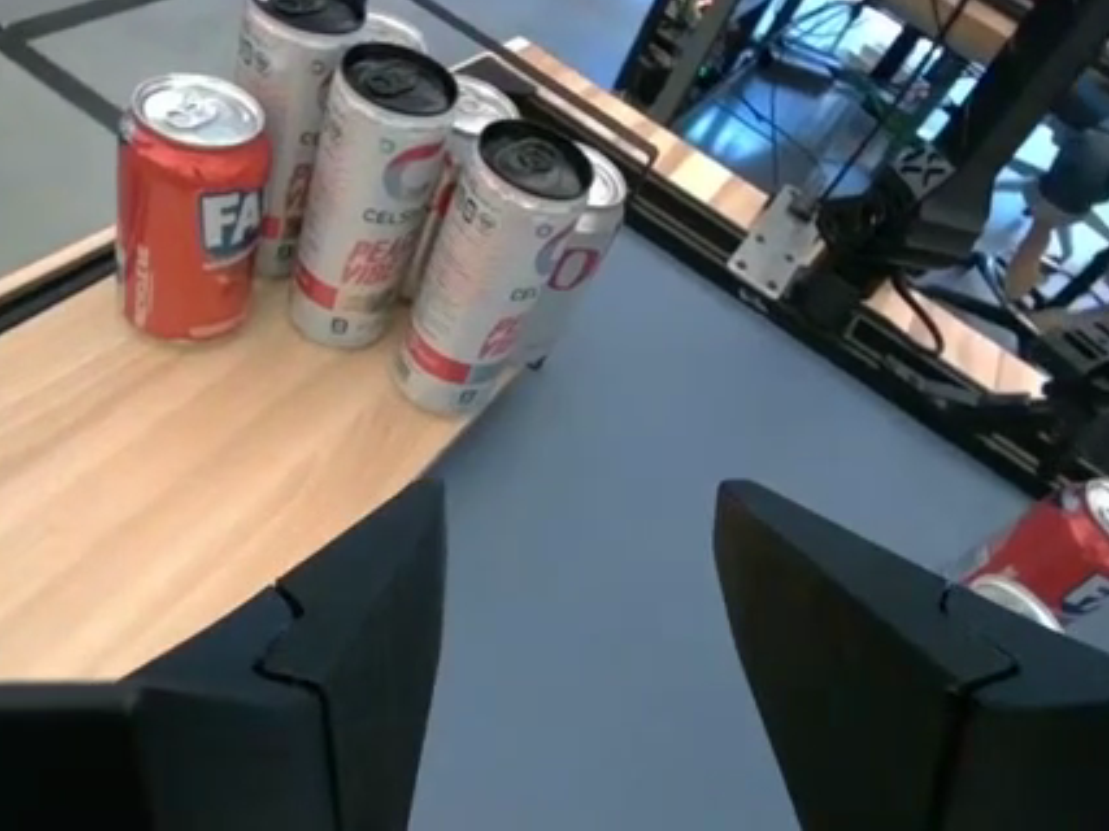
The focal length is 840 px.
1. Say the red can at pixel (193, 167) is blown leftward. Does it drift toward the middle or the edge of the image?
The edge
2. If this photo is mirrored horizontally, which side of the red can at pixel (193, 167) will the slim can at pixel (396, 86) be on, right or left?
Left
